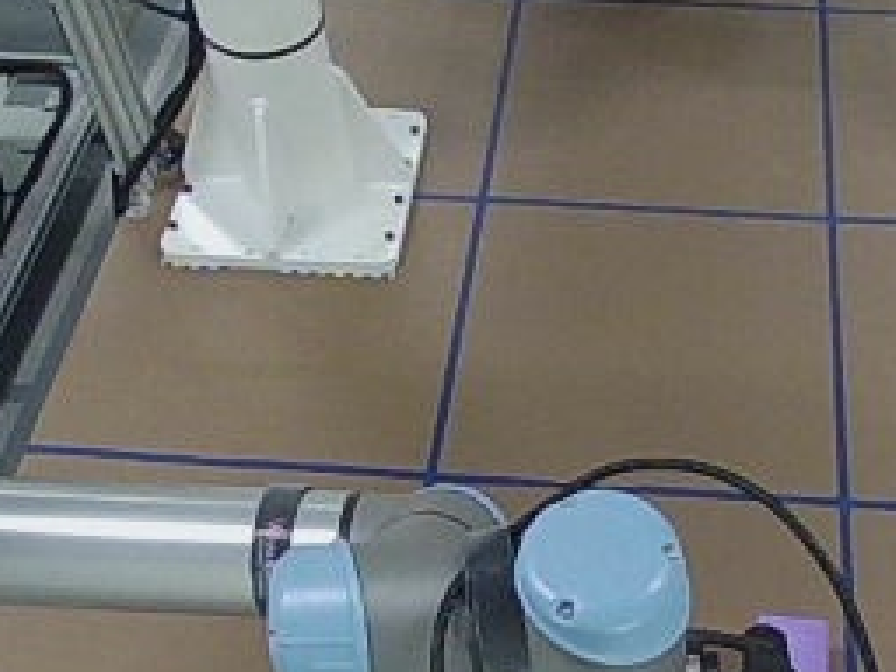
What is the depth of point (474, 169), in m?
1.508
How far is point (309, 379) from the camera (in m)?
1.314
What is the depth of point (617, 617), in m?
0.555
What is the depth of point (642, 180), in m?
1.498
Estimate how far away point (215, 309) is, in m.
1.374
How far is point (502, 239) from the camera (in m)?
1.441
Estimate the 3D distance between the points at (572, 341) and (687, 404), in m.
0.144
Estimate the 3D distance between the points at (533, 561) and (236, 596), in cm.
23.0
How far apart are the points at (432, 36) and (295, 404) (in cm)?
61.3
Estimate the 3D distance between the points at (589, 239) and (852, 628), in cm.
55.5
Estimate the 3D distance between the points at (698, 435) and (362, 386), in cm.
34.4
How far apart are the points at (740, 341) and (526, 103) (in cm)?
45.9
